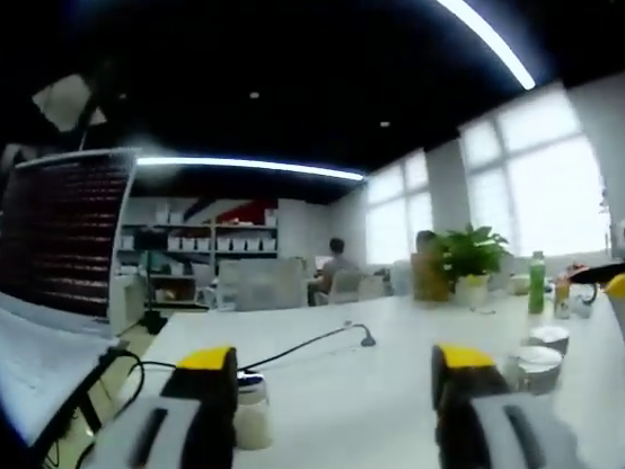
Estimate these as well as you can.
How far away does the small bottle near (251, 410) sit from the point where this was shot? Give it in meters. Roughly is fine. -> Approximately 0.18 meters.
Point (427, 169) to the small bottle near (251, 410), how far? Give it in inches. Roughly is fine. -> The distance is about 141 inches.
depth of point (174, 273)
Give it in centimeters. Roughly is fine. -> 433 centimeters.
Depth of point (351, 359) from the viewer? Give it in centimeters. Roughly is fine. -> 45 centimeters or so.
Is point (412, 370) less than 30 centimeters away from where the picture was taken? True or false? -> false
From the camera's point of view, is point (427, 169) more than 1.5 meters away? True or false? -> true
